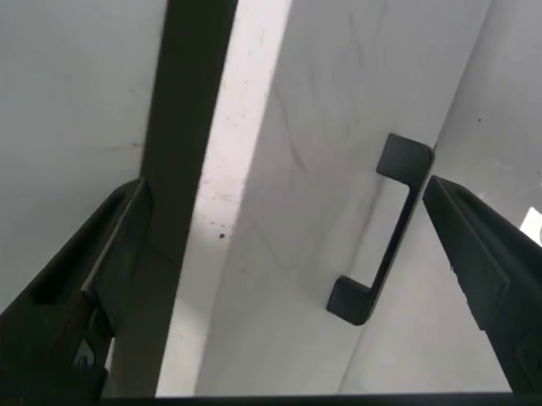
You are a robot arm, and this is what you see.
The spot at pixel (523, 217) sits 21.2 centimeters from the camera.
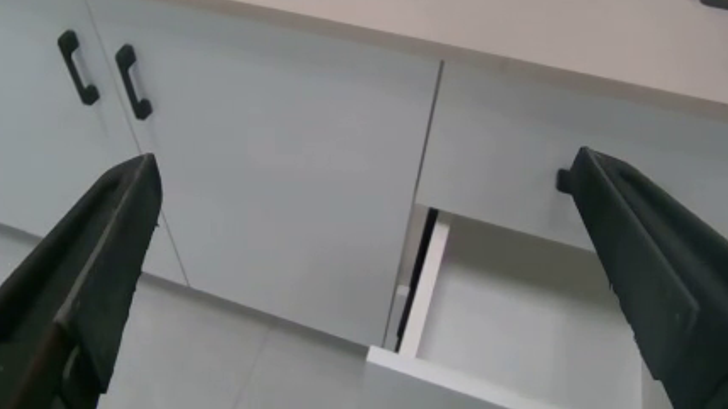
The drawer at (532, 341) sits 77.8 centimeters from the camera.
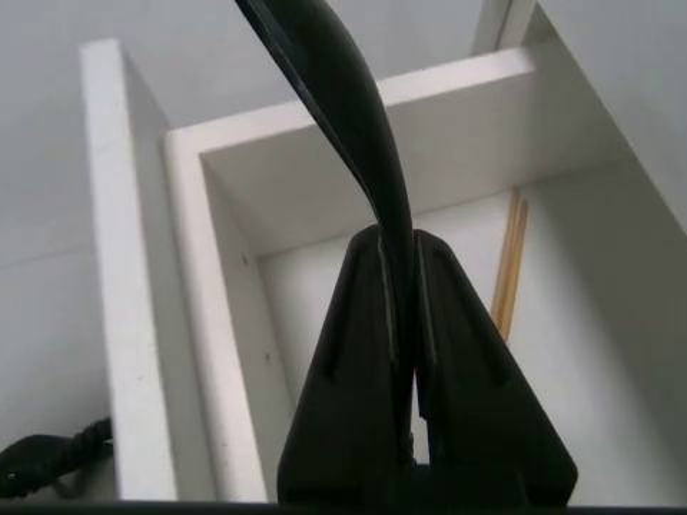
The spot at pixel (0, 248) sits 76.6 centimeters from the camera.
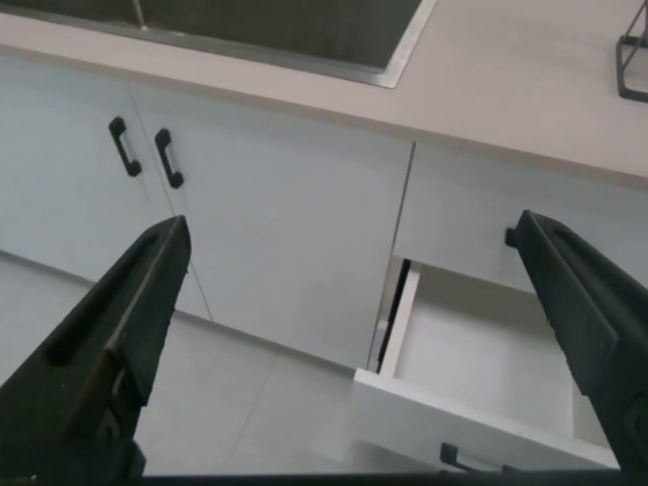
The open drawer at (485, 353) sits 77.2 centimeters from the camera.
